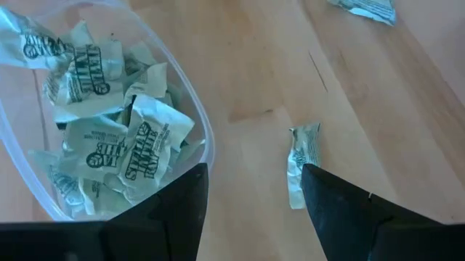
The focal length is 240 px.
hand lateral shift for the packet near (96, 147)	Left 8.4 centimeters
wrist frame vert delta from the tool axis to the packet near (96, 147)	Up 0.6 centimeters
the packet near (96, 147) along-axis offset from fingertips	1.7 centimeters
